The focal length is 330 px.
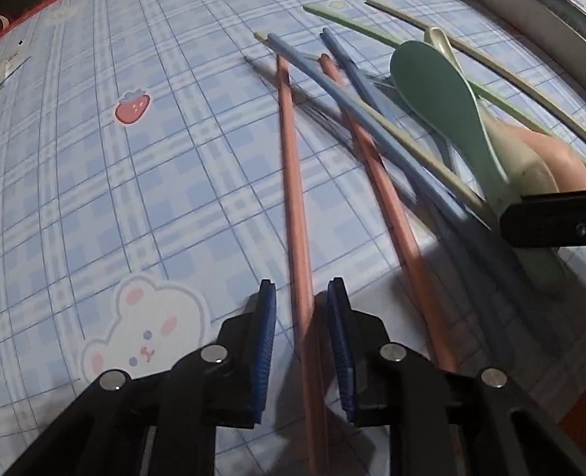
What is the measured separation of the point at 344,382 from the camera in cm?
7.9

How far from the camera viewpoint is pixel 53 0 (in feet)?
0.916

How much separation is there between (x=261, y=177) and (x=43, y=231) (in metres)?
0.126

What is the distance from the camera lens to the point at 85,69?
19.7 centimetres

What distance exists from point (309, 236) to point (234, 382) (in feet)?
0.257

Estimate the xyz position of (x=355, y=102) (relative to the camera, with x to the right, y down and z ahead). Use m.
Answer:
(0.032, -0.069, 0.158)

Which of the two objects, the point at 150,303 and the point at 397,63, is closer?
the point at 150,303

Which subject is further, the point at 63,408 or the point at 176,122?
the point at 176,122

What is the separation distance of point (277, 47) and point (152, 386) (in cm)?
18.5

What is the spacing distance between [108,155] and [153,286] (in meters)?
0.084

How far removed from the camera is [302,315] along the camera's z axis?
0.419 feet

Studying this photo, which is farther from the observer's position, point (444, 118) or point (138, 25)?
point (138, 25)

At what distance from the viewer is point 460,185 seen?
0.138m

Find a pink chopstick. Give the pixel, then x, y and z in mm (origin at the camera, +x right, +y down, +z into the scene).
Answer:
(296, 210), at (1, -12, 144)

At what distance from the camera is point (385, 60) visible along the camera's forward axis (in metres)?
0.184

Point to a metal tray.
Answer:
(565, 27)

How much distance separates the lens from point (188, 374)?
0.241ft

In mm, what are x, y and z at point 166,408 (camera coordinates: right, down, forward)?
(-28, 38, 62)

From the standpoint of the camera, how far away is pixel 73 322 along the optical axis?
0.128 metres
